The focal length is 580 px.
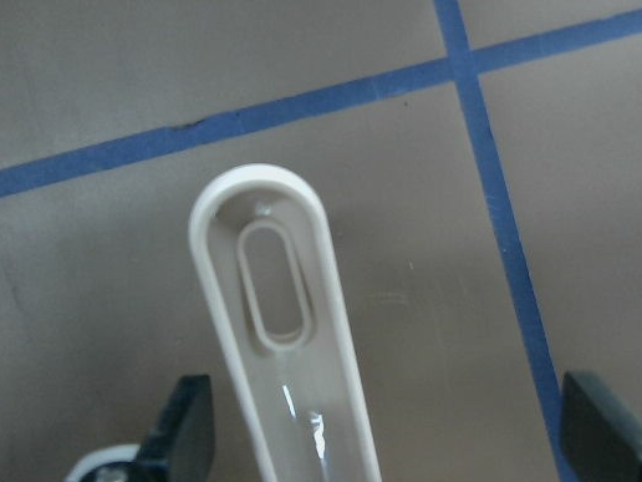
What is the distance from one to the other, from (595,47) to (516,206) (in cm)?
7.3

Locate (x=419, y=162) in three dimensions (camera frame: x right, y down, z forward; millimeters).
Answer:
(39, -31, 230)

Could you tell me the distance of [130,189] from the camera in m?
0.222

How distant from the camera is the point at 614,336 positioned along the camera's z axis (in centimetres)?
23.9

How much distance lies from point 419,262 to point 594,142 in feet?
0.289

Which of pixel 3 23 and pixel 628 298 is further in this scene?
pixel 628 298

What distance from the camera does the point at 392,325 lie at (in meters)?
0.232

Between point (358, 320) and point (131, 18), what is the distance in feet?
0.472

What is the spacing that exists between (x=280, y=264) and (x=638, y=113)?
161 millimetres

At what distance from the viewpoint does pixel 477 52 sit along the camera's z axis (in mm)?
230

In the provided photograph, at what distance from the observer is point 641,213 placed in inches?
9.37

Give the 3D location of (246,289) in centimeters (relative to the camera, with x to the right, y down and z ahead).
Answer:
(-2.9, 1.9, 22.7)

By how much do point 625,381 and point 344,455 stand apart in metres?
0.122

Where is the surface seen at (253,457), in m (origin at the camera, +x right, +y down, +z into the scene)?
(-0.027, 0.085, 0.230)

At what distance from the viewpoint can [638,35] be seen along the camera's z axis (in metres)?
0.235

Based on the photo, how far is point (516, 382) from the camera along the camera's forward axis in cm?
23.7

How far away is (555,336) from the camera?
0.779ft

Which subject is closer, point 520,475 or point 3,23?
point 3,23

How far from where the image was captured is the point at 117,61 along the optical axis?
0.722 ft

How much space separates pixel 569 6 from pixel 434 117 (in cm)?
7.3
